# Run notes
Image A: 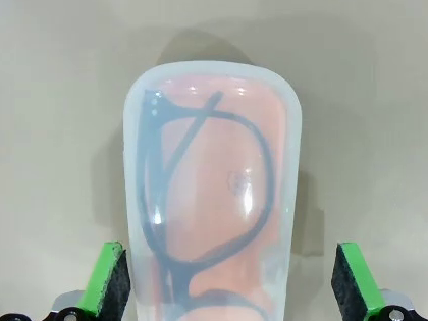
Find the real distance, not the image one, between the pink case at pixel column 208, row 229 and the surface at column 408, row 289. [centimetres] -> about 11cm
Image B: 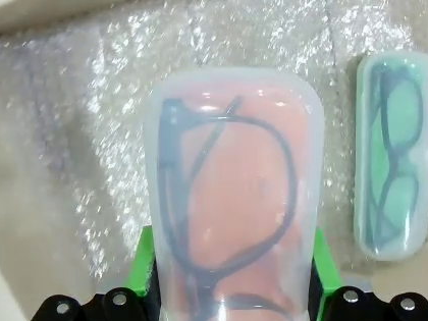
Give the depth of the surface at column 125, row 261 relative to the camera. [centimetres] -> about 27cm
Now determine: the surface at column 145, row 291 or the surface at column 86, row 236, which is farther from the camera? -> the surface at column 86, row 236
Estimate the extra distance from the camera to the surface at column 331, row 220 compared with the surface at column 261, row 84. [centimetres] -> about 16cm
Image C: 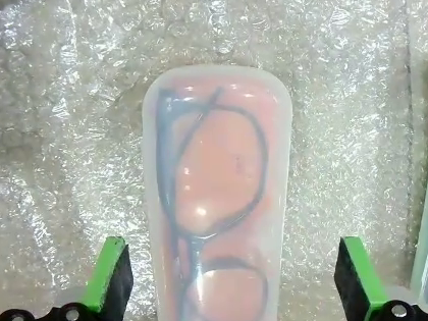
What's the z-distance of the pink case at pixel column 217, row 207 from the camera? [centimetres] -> about 18cm
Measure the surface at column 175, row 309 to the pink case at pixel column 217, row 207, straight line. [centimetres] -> about 7cm
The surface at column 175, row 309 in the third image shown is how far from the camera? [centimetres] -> about 19cm
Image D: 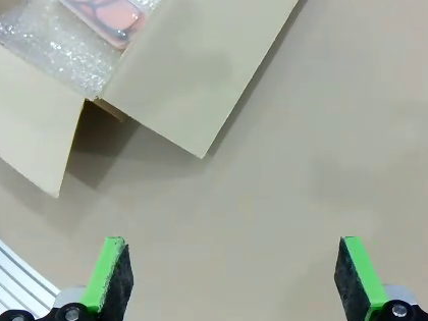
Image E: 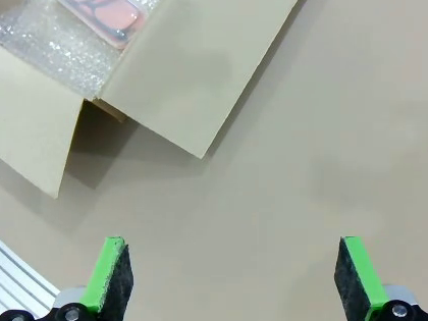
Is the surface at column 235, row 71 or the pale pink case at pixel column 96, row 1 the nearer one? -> the surface at column 235, row 71
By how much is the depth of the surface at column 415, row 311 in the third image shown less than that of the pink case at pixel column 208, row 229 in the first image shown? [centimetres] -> 5cm
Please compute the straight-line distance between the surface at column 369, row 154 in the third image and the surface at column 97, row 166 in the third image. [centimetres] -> about 13cm
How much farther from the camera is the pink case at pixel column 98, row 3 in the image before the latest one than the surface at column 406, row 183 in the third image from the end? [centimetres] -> 27cm
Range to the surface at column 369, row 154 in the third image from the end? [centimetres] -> about 18cm
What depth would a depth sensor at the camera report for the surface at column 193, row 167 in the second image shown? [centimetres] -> about 12cm
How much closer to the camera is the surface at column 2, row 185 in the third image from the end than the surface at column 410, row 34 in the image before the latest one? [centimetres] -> 24cm
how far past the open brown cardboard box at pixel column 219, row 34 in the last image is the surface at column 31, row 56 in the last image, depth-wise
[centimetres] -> about 7cm
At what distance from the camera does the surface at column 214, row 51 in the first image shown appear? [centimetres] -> about 14cm
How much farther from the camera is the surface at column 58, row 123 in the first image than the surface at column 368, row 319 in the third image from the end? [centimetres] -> 5cm
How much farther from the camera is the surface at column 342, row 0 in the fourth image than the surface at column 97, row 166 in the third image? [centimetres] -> 26cm
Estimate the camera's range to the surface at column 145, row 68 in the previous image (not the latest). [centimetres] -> about 35cm
